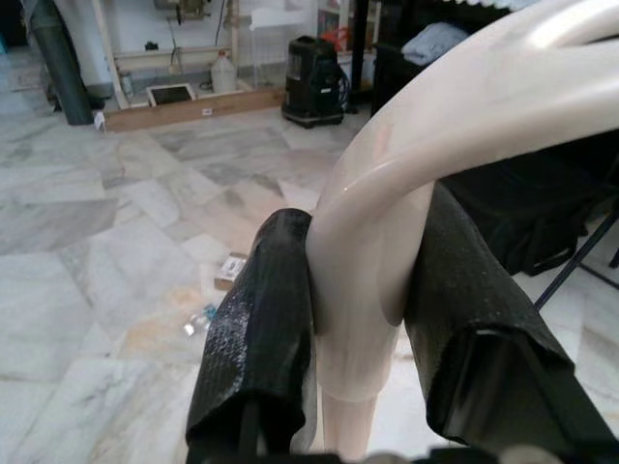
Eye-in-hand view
In camera coordinates, the dustpan handle at pixel column 387, row 222 has a depth of 0.061 m.
Of the point at column 332, row 306 and the point at column 171, row 236, the camera is farther from the point at column 171, row 236.
Depth comparison of the point at column 603, row 333 and the point at column 485, row 159: the farther is the point at column 603, row 333.
From the look of it, the point at column 551, row 291 is 1.001 m from the camera.
